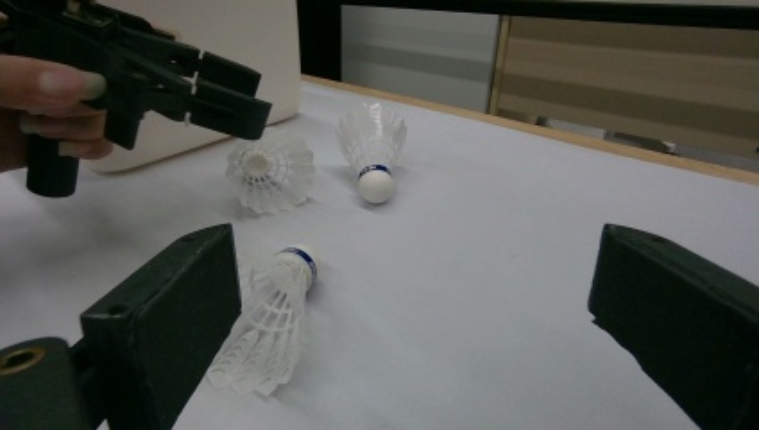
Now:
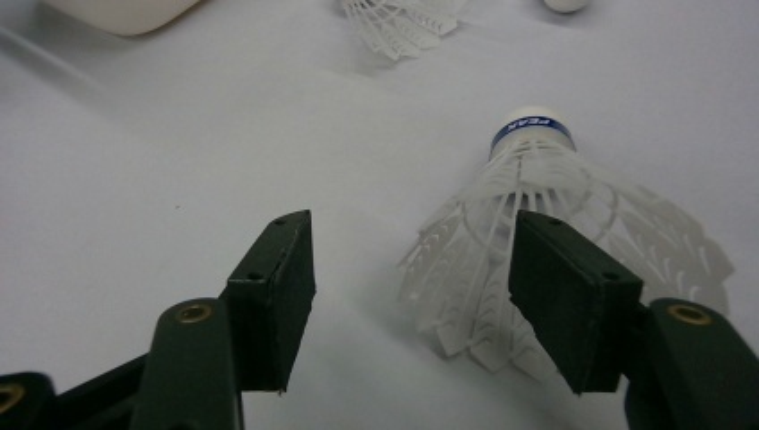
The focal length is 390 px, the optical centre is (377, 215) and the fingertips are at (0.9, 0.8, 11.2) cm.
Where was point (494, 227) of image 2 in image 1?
[256, 308]
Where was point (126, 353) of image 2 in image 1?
out of view
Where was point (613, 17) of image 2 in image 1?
[401, 209]
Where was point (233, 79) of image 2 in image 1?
[153, 208]
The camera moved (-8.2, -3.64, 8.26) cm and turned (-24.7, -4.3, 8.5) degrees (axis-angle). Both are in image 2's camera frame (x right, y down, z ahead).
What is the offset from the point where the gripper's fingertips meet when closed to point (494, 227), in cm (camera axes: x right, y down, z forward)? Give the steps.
Same point in image 1: (256, 308)
Lens distortion: small
With the camera's turn undone = (256, 308) rotated by (24.7, 4.3, -8.5) degrees = (292, 152)
Shift in x = 292 − 494 = -202 px
Pixels from centre = 292 − 377 = -85 px
Depth = (focal length × move right − pixels from centre × move ahead) / shift = (390 × (-8.2) − (-85) × 8.26) / (-202) = (-3198 − (-702.1)) / (-202) = -2495.9 / (-202) = 12.4 cm
Right of the camera = (x − centre x) × depth / focal length = (494 − 377) × 12.4 / 390 = 3.7 cm
Down from the camera = (y − centre y) × depth / focal length = (227 − 215) × 12.4 / 390 = 0.4 cm
From the fingertips = (right, down, depth) − fingertips = (3.7, 0.4, 12.4) − (0.9, 0.8, 11.2) = (2.8, -0.4, 1.2) cm
Between the fingers? maybe
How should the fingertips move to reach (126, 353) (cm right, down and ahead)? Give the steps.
Same point in image 1: out of view, so can't triangulate
Estimated depth ≈ 12.5 cm
Right of the camera ≈ -8.2 cm
Down from the camera ≈ 4.5 cm
From the fingertips = (right, down, depth) − fingertips = (-8.2, 4.5, 12.5) − (0.9, 0.8, 11.2) = (-9.1, 3.7, 1.3) cm
Between the fingers? no
